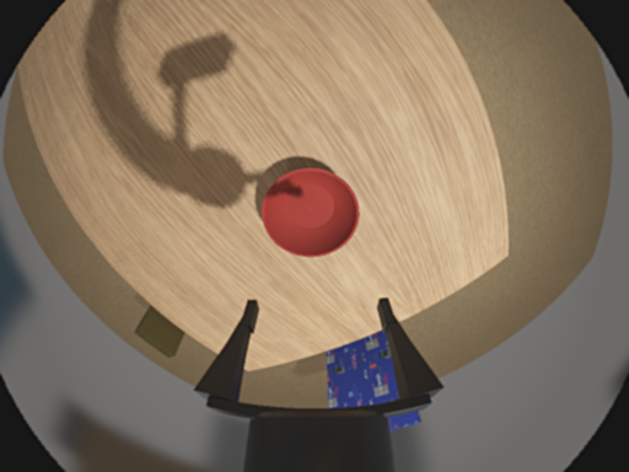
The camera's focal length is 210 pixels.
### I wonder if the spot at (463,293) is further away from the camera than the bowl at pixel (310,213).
yes

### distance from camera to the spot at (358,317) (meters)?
roughly 0.348 meters

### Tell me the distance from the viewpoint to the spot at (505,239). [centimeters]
roughly 26.9 centimeters

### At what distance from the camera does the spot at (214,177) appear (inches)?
roughly 8.8 inches

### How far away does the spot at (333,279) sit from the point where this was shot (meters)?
roughly 0.301 meters

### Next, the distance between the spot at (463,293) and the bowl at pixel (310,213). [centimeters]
roughly 214.5 centimeters

